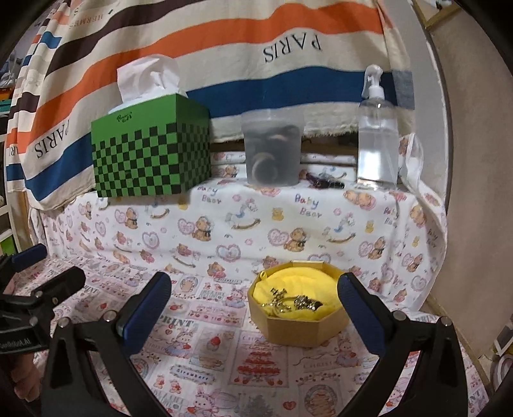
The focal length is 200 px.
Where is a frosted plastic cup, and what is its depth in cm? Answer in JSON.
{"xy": [273, 132], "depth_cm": 23.8}
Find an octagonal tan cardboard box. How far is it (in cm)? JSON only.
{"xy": [301, 333], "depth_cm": 16.2}
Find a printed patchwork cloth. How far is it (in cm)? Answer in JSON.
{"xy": [205, 361], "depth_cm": 15.3}
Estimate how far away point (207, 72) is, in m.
0.27
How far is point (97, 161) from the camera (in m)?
0.23
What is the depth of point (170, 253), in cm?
29.4
